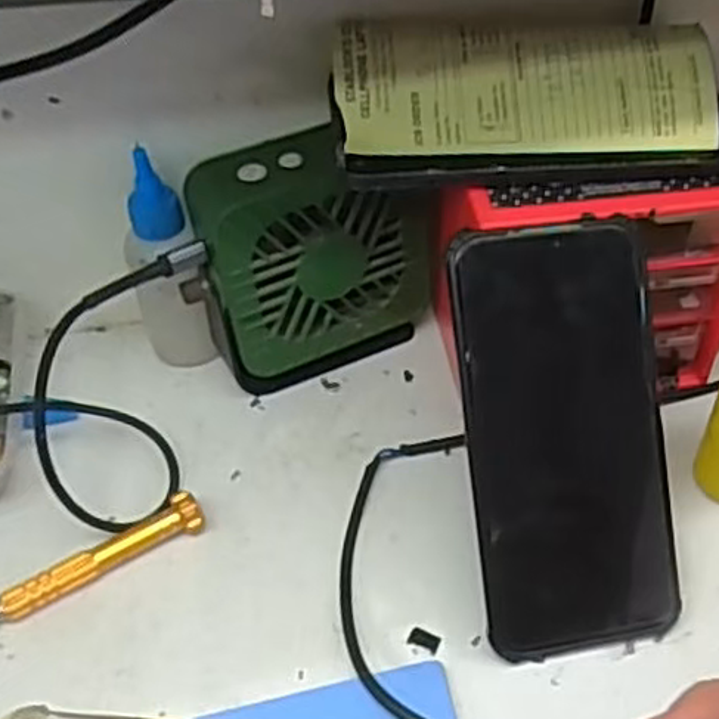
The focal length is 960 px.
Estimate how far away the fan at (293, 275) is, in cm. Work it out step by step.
Edges: (206, 287), (432, 219)
Actual span parallel to the image plane ≈ 10.7 cm
Span in the image = √((432 - 206)² + (287 - 219)²) = 236 px
Depth = focal length · actual span / span in the image = 960 · 10.7 / 236 = 43.5 cm
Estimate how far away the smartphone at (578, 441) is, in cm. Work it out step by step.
Edges: (541, 227), (590, 649)
Actual span parallel to the image plane ≈ 16.5 cm
Span in the image = √((590 - 541)² + (649 - 227)²) = 425 px
Depth = focal length · actual span / span in the image = 960 · 16.5 / 425 = 37.3 cm
